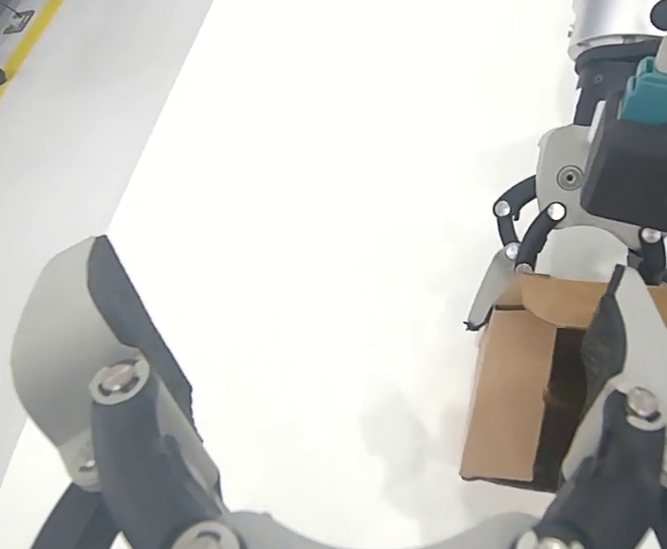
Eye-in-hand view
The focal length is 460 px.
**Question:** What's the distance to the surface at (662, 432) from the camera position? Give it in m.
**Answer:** Approximately 0.074 m.

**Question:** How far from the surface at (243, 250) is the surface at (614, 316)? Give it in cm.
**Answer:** Approximately 29.9 cm.

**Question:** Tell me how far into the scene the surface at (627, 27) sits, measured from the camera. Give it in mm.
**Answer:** Approximately 182 mm.

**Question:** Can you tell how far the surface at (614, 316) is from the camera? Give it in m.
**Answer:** Approximately 0.100 m.

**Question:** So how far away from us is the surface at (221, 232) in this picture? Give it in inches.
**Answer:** Approximately 14.9 in.

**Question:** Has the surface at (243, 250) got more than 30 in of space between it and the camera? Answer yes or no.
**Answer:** No.

